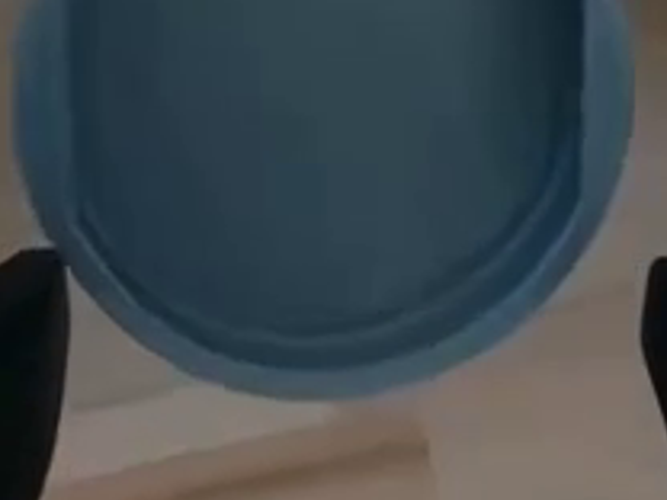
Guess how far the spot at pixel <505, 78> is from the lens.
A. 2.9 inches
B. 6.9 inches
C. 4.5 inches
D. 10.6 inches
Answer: C
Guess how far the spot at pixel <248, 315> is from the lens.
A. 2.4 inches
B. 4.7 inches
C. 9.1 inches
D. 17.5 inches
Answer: B
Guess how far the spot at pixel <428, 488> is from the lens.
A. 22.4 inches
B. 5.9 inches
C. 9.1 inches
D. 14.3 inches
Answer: D
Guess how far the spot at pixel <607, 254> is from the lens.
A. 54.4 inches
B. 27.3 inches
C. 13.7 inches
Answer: C
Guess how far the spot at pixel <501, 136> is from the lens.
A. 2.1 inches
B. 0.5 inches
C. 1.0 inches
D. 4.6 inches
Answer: D
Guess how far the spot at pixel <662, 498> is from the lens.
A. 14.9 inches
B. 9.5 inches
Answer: A
